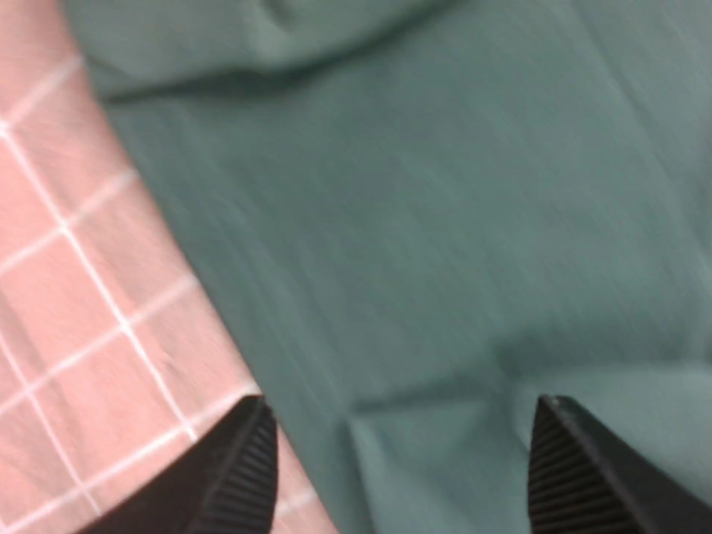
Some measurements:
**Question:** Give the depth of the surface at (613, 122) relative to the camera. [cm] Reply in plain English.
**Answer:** The camera is 17.5 centimetres from the surface at (613, 122).

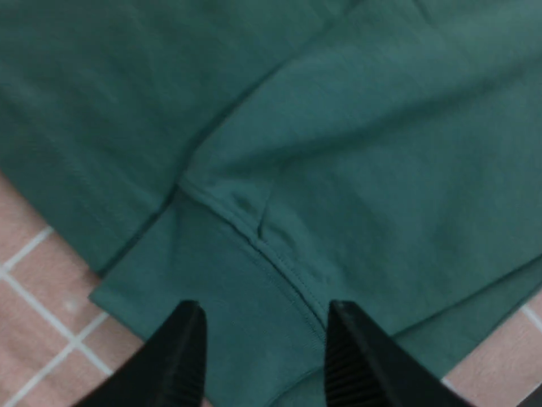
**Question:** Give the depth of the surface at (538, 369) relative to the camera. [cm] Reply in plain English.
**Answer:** The camera is 23.0 centimetres from the surface at (538, 369).

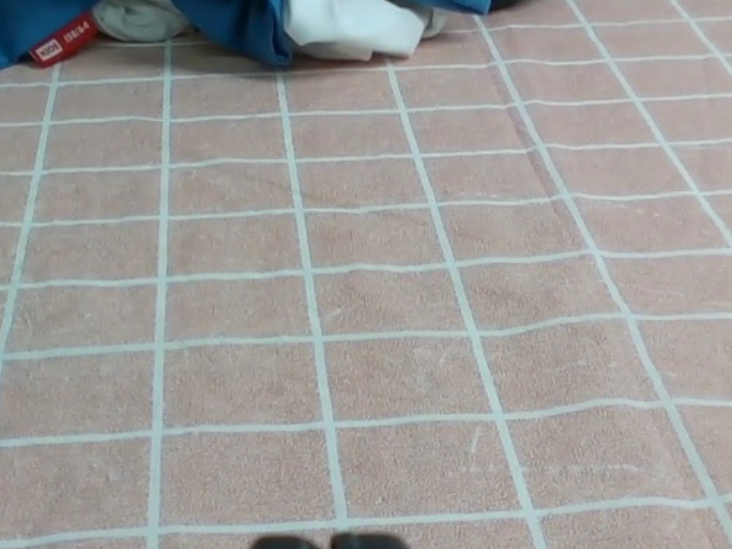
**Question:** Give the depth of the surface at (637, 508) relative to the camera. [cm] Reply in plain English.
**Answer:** The camera is 35.0 centimetres from the surface at (637, 508).

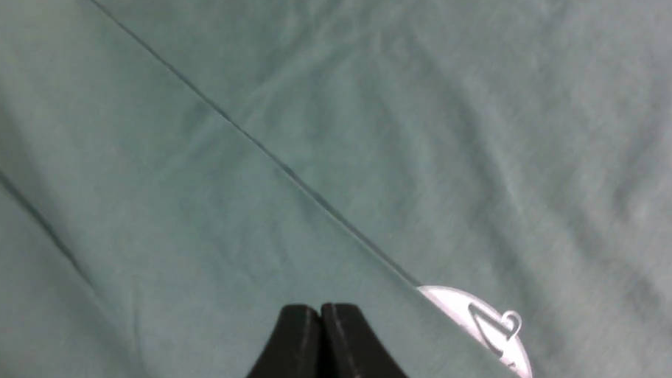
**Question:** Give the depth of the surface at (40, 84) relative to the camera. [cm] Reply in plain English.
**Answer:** The camera is 31.1 centimetres from the surface at (40, 84).

